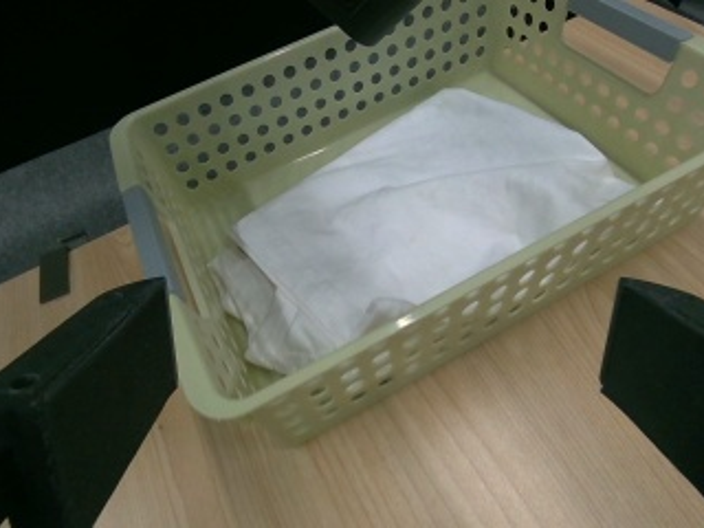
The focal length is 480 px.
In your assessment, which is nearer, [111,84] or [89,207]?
[111,84]

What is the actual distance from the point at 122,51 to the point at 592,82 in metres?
1.045

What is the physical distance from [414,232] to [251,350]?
11.3 centimetres

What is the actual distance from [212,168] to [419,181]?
0.142 meters

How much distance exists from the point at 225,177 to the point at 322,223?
9.2cm

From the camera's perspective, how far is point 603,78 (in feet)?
0.965

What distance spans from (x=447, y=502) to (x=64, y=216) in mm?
1378

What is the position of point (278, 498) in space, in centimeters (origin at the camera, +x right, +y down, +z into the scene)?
(-3.5, 11.2, 22.7)

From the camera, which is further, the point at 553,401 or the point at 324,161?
the point at 324,161

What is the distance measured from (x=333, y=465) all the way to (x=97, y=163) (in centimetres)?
143.6

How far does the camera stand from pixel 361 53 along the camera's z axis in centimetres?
32.3

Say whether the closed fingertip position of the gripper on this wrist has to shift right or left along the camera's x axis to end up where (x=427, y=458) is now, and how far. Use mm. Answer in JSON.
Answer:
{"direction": "right", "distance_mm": 28}

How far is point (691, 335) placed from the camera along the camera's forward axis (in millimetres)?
74

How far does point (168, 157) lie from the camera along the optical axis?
12.13 inches

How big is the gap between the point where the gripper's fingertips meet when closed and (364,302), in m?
0.137

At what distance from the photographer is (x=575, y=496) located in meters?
0.209

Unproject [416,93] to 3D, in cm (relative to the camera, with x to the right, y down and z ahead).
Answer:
(5.0, -13.1, 36.6)

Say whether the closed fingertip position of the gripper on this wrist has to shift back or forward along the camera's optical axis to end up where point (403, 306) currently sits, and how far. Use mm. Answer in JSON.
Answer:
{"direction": "forward", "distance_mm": 128}

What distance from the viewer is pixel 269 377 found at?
26.2 centimetres

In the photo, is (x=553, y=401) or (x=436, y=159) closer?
(x=553, y=401)

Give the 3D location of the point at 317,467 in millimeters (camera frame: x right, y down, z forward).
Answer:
(-17, 99, 232)

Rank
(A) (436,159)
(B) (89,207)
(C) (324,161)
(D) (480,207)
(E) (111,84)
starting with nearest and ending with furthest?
(D) (480,207) < (A) (436,159) < (C) (324,161) < (E) (111,84) < (B) (89,207)

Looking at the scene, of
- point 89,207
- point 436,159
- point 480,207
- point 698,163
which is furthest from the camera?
point 89,207

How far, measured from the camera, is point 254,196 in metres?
0.341

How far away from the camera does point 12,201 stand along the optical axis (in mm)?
1365

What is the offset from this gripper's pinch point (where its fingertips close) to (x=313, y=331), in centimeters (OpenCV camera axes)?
(-2.7, 2.8, 13.2)

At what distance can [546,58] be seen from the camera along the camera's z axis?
12.87 inches
